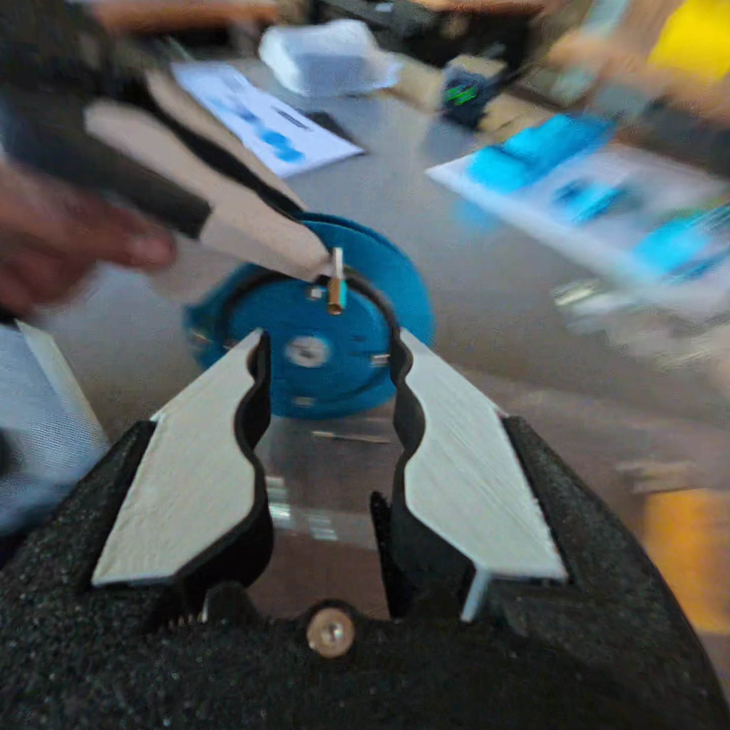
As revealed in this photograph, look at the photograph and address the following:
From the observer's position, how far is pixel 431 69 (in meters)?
0.769

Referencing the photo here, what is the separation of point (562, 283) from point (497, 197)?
14.6 centimetres

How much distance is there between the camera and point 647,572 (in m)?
0.065

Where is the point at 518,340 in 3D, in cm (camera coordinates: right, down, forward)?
(11.4, -1.8, 31.6)

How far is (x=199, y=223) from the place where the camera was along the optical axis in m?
0.131

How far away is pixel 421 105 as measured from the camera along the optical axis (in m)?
0.638

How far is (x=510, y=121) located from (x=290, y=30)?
1.141 feet

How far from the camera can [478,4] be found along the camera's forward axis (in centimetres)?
139.6

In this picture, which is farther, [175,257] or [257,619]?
[175,257]

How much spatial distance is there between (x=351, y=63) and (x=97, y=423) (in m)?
0.599

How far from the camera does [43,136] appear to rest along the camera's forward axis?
10.1cm

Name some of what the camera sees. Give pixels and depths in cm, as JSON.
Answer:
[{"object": "blue discs", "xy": [312, 375], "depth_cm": 21.6}, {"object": "standoff", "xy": [336, 294], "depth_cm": 14.9}]

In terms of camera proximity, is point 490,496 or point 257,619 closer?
point 257,619

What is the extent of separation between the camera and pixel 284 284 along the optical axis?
0.590 feet

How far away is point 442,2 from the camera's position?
1323 millimetres

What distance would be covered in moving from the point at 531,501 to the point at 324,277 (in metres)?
0.125

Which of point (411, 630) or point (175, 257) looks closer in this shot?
point (411, 630)

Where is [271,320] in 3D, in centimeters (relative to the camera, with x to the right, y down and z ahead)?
(-4.5, -2.1, 19.2)
